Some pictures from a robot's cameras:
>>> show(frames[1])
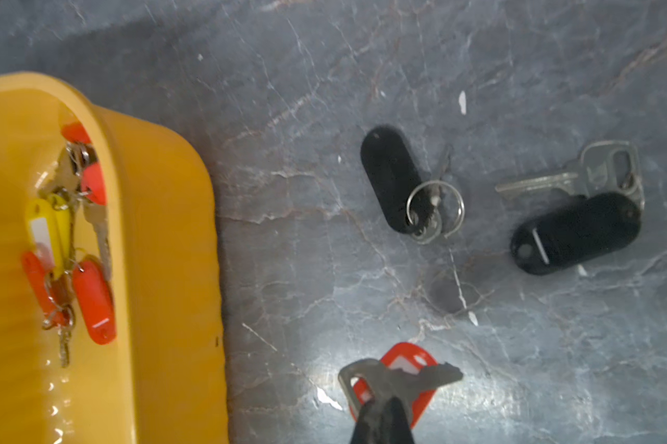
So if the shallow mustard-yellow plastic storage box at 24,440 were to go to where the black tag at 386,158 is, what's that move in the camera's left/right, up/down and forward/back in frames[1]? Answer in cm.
right by 22.2 / up by 15.5 / back by 5.3
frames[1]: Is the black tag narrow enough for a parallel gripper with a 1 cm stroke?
Nope
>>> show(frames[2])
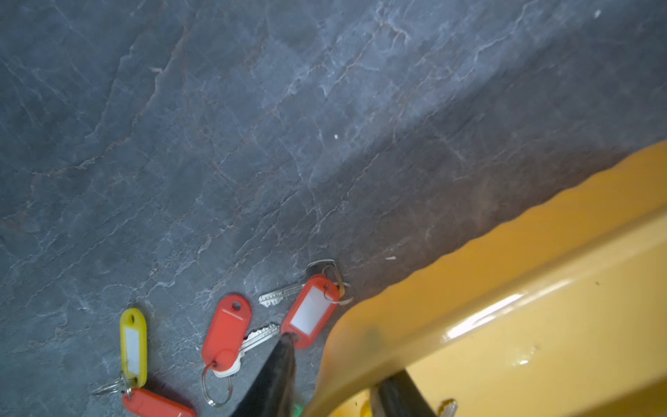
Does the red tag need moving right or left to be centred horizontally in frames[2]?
right
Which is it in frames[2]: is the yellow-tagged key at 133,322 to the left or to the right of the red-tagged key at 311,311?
left
